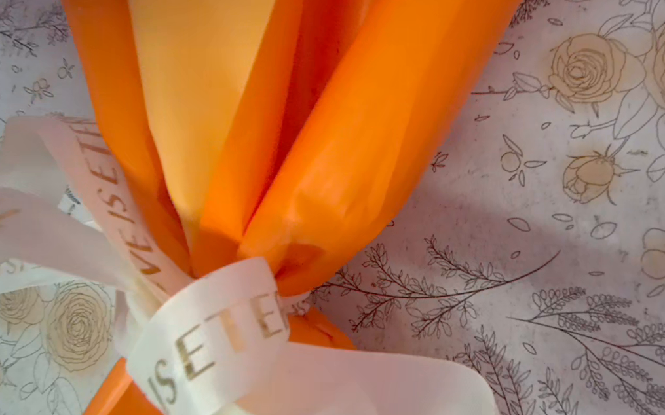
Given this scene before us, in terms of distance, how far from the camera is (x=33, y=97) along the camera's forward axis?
262mm

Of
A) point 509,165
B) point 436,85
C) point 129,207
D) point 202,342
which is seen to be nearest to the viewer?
point 202,342

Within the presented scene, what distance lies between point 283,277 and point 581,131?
0.400ft

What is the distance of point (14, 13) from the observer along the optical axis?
27.5cm

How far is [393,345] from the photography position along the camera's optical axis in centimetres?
17.4

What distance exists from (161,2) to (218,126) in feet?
0.119

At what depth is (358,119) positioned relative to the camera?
0.115 metres

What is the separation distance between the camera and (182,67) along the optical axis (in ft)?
0.436

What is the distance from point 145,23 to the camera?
0.453ft

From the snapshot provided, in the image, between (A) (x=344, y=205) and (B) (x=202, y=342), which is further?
(A) (x=344, y=205)

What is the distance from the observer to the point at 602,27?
16.1 cm

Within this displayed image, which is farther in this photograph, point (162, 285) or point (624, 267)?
point (624, 267)

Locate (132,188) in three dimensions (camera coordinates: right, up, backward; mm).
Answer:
(-56, 5, -142)

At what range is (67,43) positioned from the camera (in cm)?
25.9

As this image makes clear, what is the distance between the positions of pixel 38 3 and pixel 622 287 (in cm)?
31.0

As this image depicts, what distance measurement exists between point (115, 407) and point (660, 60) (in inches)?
8.46

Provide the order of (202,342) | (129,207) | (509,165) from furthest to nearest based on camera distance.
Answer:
(509,165), (129,207), (202,342)

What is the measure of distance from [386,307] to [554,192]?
0.260ft

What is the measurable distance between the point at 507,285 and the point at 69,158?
0.145 m

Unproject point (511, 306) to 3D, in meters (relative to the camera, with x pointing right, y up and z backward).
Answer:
(0.069, -0.036, -0.159)

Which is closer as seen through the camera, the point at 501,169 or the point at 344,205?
the point at 344,205

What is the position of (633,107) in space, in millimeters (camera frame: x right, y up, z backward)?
(114, 36, -152)

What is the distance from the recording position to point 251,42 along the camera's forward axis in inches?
4.87
